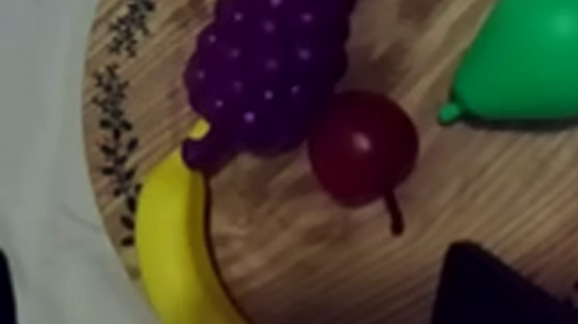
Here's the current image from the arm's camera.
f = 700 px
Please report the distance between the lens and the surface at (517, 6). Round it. 27 cm
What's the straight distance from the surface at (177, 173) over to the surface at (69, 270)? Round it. 11 cm
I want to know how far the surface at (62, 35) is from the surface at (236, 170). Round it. 14 cm
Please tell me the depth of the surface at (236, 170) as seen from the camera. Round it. 36 cm
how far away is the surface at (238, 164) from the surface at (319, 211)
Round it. 5 cm
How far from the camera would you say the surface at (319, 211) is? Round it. 35 cm
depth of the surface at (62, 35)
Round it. 40 cm
